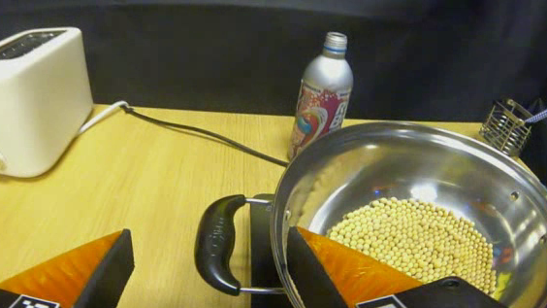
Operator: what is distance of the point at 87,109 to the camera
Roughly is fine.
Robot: 402mm
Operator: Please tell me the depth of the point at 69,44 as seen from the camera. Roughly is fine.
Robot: 312mm
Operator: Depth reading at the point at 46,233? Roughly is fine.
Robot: 234mm
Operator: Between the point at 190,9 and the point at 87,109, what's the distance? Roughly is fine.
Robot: 292mm
